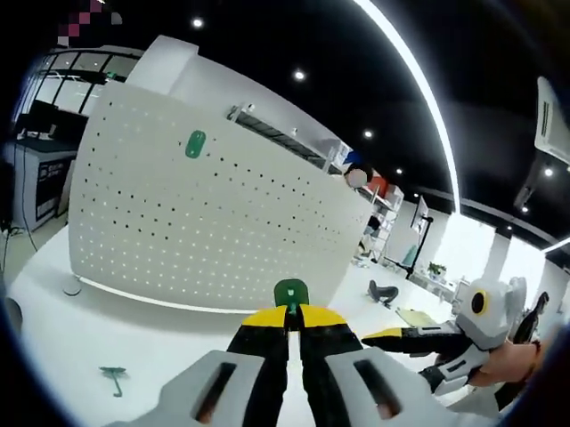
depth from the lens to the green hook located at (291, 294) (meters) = 0.12
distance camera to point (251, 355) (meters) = 0.06
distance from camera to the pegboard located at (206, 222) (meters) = 0.30
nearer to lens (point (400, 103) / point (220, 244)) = point (220, 244)
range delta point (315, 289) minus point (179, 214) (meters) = 0.24
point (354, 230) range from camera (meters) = 0.52
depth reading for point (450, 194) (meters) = 3.57
